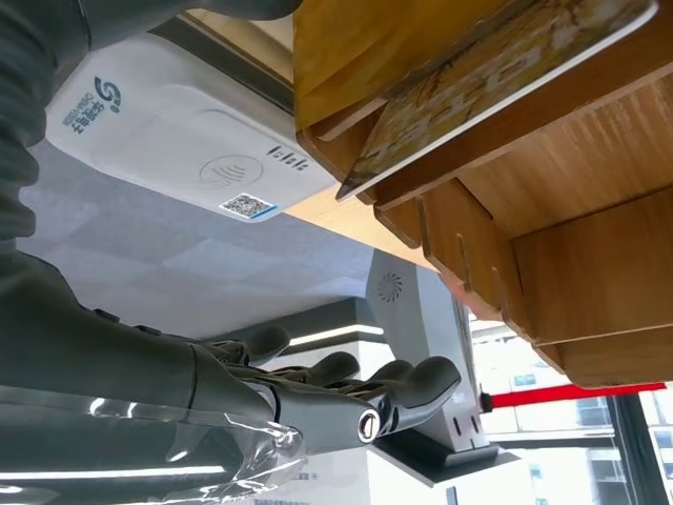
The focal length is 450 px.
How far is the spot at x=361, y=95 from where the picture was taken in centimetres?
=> The spot at x=361, y=95 sits about 12.8 cm away.
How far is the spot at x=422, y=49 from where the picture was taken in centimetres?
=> The spot at x=422, y=49 sits about 11.6 cm away.
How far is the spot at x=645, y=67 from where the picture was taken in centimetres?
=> The spot at x=645, y=67 sits about 10.1 cm away.
